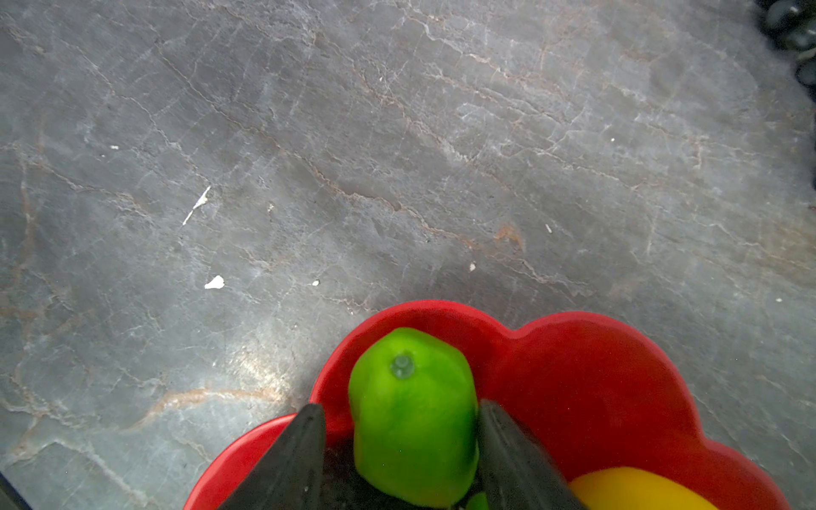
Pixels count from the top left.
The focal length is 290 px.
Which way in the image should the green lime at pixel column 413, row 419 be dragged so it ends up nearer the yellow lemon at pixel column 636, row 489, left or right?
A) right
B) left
A) right
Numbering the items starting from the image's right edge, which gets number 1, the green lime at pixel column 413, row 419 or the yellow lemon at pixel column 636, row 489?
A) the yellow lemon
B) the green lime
A) the yellow lemon
